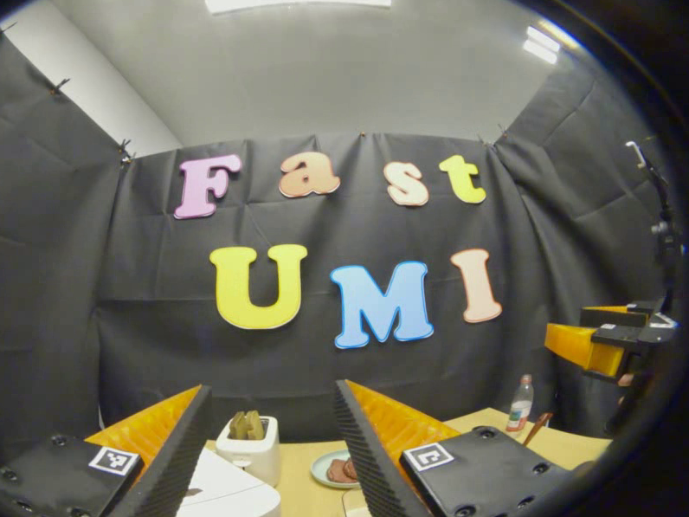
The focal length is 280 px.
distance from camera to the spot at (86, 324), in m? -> 0.673 metres
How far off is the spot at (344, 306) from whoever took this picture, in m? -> 0.894 metres
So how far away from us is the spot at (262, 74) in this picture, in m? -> 2.027 metres
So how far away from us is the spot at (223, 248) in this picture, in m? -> 0.912 metres
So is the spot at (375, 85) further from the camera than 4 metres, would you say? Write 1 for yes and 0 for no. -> 0
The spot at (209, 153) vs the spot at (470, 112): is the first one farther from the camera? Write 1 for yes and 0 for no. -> 0
